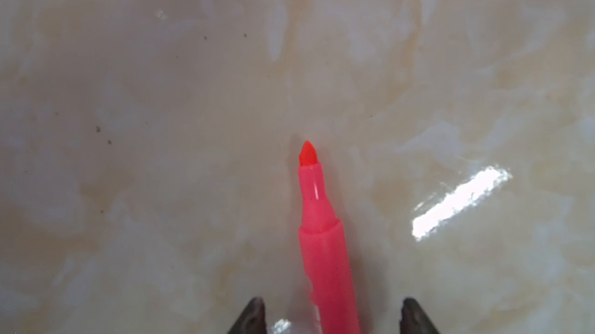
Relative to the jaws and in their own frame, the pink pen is 0.1 inches to the left, 0.7 inches up and 0.5 inches forward.
